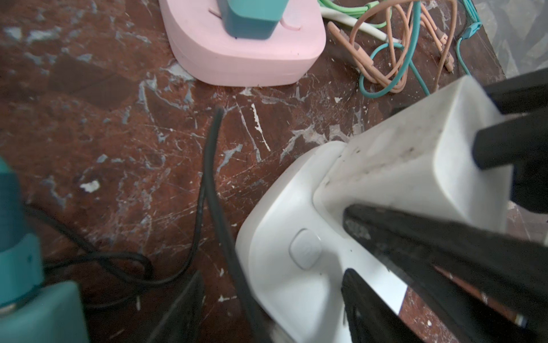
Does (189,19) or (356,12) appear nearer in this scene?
(189,19)

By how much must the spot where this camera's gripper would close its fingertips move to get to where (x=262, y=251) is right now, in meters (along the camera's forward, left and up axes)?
(-0.009, 0.004, 0.018)

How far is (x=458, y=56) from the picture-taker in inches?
11.32

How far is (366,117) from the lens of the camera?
177 mm

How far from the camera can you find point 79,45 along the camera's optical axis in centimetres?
9.6

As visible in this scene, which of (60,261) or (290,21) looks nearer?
(60,261)

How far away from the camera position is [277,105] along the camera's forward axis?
0.14m

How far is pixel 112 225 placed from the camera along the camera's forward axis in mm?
89

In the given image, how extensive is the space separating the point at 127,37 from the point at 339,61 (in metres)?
0.16

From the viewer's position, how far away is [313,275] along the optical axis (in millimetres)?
92

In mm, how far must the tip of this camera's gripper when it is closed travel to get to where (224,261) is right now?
29

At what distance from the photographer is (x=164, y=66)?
11.2 cm

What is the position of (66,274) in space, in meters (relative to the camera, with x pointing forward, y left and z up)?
(0.079, 0.086, -0.040)

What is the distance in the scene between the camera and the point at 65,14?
9.6cm

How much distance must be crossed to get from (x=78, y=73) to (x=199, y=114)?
5.7cm

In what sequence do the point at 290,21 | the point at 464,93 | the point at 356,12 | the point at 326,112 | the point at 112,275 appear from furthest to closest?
the point at 356,12 → the point at 326,112 → the point at 290,21 → the point at 112,275 → the point at 464,93

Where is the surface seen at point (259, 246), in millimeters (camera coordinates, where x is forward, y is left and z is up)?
(84, 6, -31)

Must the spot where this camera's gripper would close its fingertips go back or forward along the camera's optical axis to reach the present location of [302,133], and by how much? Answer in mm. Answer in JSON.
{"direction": "forward", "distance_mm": 50}

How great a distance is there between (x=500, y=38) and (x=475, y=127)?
570 millimetres

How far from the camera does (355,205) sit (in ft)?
0.24

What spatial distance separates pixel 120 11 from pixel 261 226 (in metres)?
0.14

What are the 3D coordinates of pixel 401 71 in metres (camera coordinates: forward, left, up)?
(0.133, -0.089, 0.064)

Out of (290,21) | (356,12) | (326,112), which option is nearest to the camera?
(290,21)

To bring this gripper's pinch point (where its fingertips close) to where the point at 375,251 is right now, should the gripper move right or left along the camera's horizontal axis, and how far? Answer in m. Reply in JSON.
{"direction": "right", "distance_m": 0.040}

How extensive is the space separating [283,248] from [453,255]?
0.193 ft

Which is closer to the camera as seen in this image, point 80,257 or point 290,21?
point 80,257

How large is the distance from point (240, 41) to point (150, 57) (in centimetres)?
5.4
